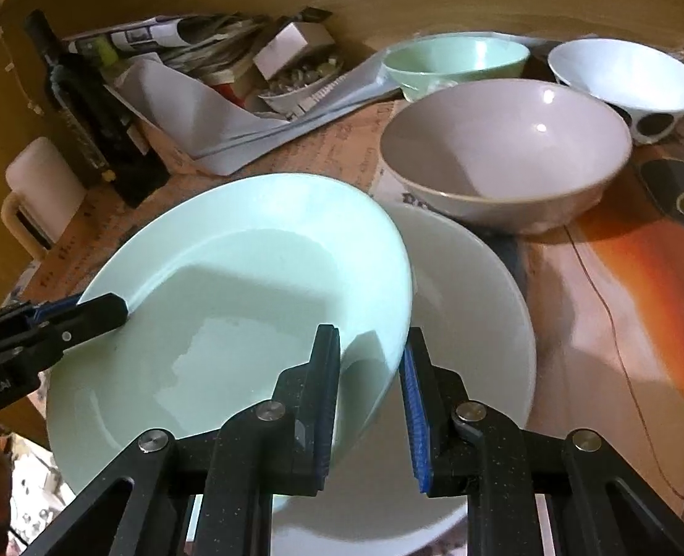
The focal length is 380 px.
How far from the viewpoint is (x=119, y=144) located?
37.2 centimetres

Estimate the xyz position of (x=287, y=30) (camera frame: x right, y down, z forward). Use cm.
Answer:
(-6.4, -26.7, 35.0)

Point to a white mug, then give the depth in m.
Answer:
[41, 188], 0.351 m

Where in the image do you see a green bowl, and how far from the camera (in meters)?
(454,61), 0.354 meters

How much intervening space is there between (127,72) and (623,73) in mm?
534

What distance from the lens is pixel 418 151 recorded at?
245mm

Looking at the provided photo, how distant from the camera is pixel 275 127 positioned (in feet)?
1.27

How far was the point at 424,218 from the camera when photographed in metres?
0.20

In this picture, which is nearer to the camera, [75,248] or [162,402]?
[162,402]

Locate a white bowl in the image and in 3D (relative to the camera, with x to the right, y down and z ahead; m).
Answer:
[624,80], at (0.269, -0.183, 0.251)

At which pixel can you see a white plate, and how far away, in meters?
[466, 330], 0.158 meters

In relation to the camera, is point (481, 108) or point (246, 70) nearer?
point (481, 108)

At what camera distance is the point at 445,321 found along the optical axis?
16.6 cm

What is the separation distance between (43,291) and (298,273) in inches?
15.79

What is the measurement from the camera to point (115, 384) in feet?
0.55

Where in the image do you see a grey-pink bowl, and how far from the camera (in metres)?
(503, 145), 0.255 metres

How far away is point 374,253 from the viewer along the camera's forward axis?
14.4 centimetres

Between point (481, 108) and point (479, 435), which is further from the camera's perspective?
point (481, 108)

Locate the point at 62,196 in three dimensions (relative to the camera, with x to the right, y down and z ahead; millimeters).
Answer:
(-355, -92, 379)

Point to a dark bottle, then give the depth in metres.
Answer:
(90,108), 0.331 metres

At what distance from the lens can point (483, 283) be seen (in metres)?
0.17

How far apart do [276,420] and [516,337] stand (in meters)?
0.11

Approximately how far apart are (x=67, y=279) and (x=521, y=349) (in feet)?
1.60
